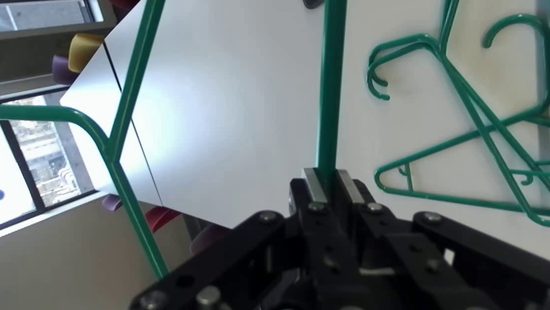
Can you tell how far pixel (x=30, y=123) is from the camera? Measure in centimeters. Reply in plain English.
That's 290.5 cm.
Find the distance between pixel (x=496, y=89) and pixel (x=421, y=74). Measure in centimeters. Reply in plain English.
My estimate is 9.2 cm.
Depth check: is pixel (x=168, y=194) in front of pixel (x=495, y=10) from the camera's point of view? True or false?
false
